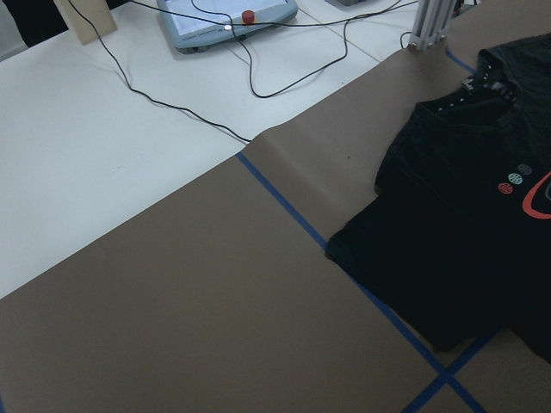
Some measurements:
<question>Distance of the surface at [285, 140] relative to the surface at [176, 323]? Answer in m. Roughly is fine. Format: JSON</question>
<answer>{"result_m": 0.31}</answer>
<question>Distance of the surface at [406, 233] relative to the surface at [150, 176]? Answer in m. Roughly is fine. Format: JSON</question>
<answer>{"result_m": 0.46}</answer>
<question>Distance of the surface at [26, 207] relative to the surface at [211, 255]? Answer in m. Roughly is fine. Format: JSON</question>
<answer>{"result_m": 0.41}</answer>
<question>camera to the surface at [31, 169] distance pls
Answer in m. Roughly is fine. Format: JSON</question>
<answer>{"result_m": 0.76}</answer>
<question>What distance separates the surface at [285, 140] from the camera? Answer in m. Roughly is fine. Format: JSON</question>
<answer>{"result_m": 0.61}</answer>
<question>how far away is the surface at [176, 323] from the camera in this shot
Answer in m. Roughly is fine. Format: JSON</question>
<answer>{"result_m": 0.48}</answer>
